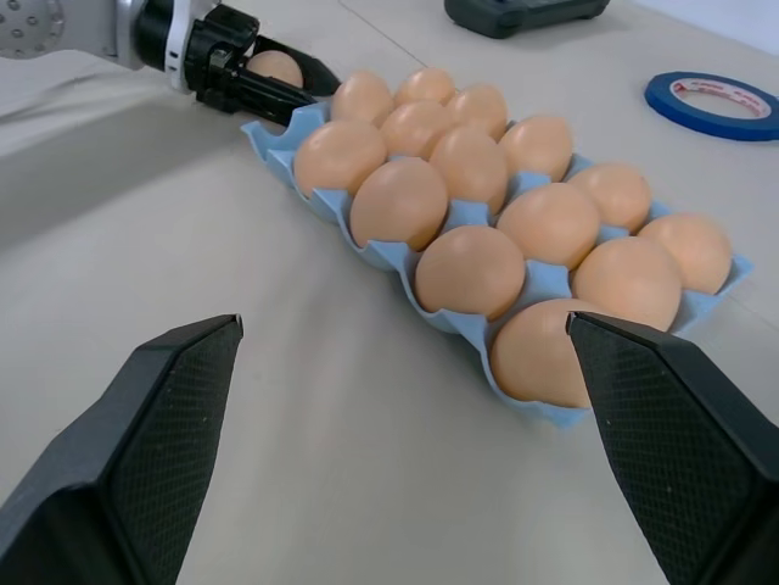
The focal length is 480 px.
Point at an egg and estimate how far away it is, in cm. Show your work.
Position in the image: (471, 268)
Endpoints: (417, 263), (524, 278)
Span in pixels = √((524 - 417)² + (278 - 263)²) = 108 px
Real span ≈ 4.3 cm
Distance from the camera = focal length · real span / span in pixels = 480 · 4.3 / 108 = 19.1 cm
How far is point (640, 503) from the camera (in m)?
0.076
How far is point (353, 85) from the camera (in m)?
0.283
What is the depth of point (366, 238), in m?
0.218
